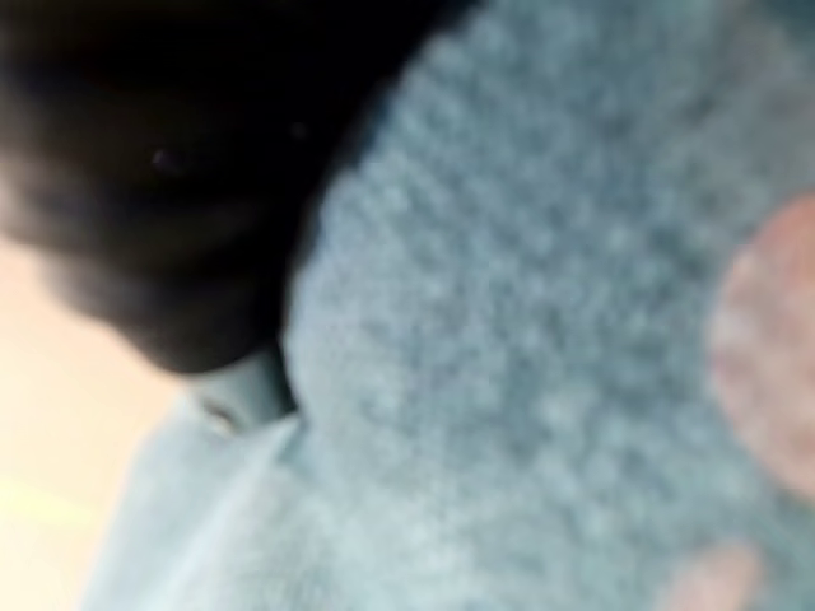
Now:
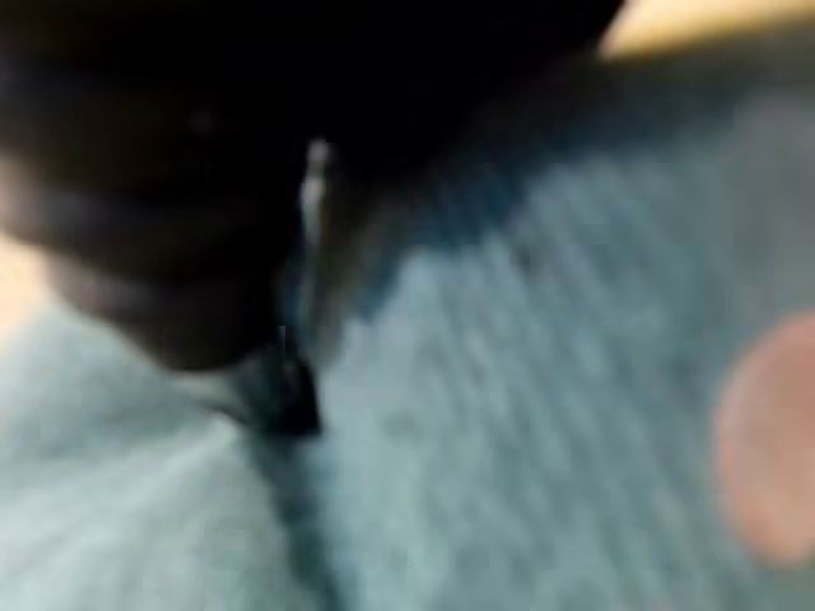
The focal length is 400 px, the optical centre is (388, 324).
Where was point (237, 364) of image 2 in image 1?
on the gripper
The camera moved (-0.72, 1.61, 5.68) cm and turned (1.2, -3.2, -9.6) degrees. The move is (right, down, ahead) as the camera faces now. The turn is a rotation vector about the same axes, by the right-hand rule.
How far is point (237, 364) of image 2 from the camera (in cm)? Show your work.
Match in image 1: it moves with the camera, so can't triangulate
Estimated depth ≈ 7.8 cm
